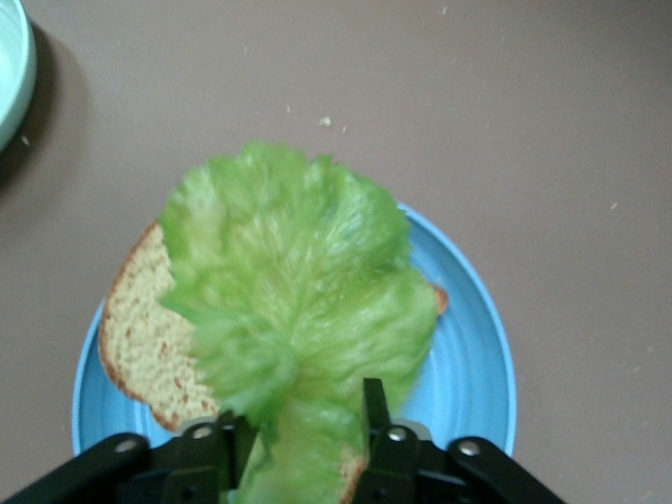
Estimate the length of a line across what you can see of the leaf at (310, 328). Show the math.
True span: about 14.2 cm
Opposite edges: (241, 152), (362, 458)
Span in the image = sqrt((362 - 241)^2 + (458 - 152)^2) = 329 px
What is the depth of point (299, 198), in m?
0.177
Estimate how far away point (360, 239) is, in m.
0.167
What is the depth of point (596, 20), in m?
0.261
